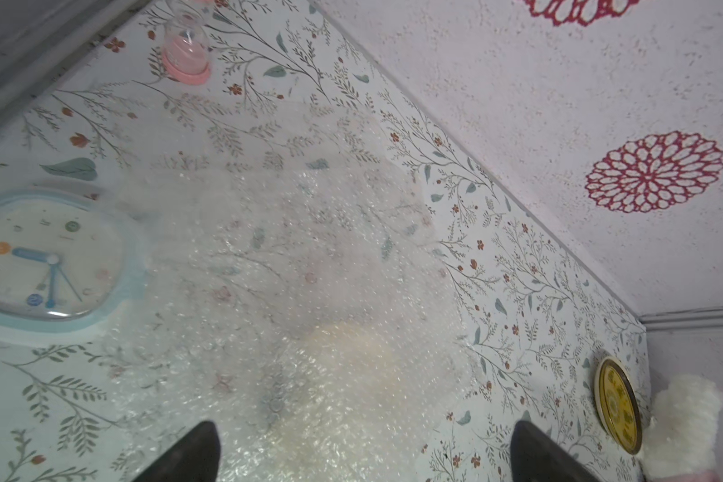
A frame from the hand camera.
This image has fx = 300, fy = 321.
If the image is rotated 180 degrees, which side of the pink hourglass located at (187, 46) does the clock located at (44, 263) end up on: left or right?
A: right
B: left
A
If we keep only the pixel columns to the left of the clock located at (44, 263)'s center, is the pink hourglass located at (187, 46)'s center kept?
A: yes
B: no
B
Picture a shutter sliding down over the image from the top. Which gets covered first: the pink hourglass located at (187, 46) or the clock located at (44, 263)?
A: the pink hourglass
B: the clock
A
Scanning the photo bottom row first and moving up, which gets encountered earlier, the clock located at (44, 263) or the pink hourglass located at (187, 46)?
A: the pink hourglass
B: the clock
B
